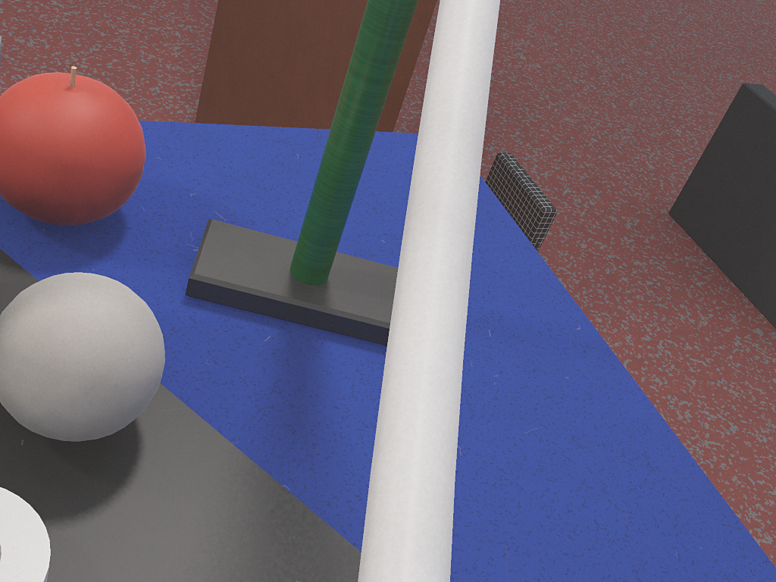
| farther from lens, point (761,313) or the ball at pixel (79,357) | Point (761,313). |
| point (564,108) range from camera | 2999 millimetres. |
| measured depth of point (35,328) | 351 millimetres. |
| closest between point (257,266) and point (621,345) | Point (257,266). |
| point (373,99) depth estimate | 426 millimetres. |
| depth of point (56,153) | 445 millimetres. |
